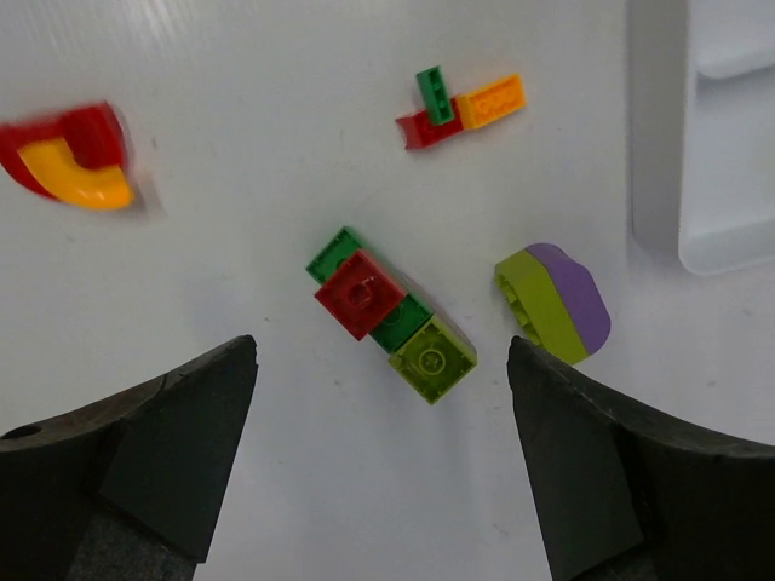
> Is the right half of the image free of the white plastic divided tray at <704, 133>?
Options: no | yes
no
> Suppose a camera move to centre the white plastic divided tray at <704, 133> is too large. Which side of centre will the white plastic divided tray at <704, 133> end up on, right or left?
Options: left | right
left
